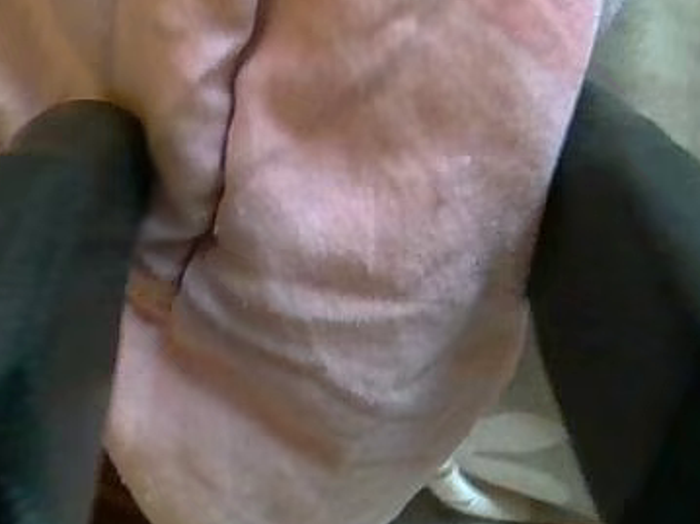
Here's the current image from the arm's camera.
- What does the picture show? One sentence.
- A blurry close-up shows a piece of soft, pinkish cloth with creases and a dark line running down it, between two dark gripper fingers.
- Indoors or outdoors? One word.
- Indoors
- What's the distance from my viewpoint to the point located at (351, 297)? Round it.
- ~3 inches
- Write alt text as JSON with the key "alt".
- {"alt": "Close-up of pinkish fabric with a dark seam between two dark gripper fingers"}
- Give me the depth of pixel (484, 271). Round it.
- ~3 inches
